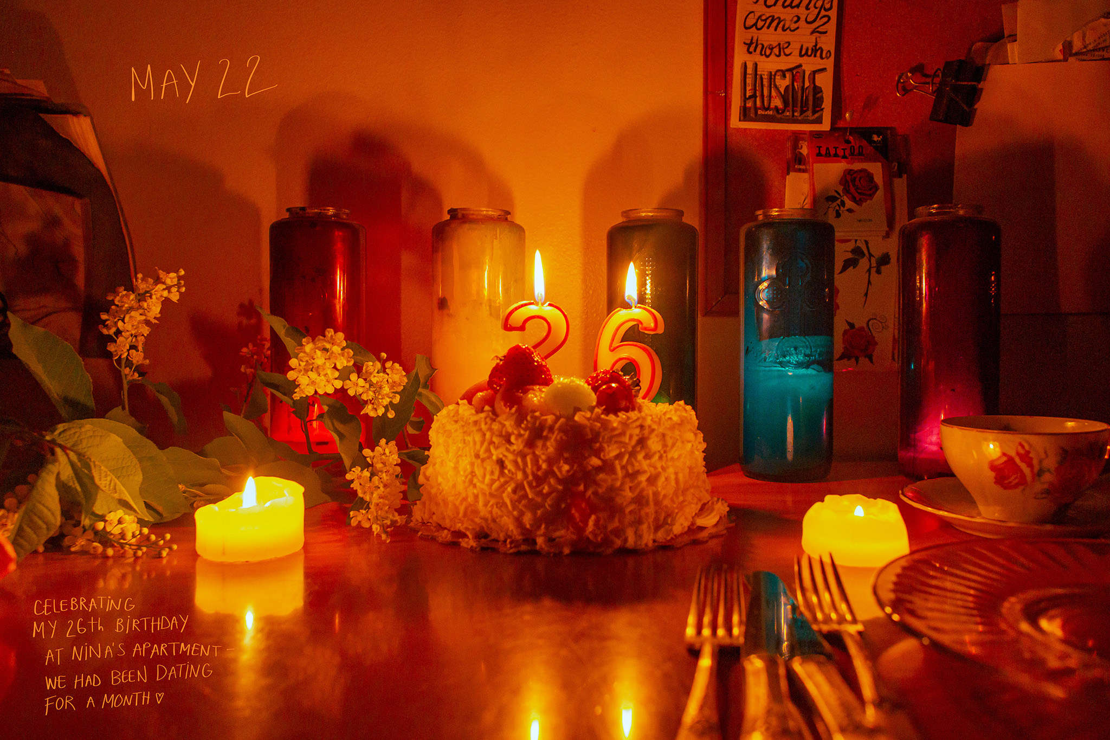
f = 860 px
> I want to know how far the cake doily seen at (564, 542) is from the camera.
Around 0.538 m.
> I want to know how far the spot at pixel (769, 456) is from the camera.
Around 0.716 m.
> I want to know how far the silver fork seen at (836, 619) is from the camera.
Around 0.410 m.
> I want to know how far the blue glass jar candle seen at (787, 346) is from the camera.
Around 0.705 m.
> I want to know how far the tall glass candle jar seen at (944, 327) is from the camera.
Around 0.704 m.
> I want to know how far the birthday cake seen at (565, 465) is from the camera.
Around 0.529 m.
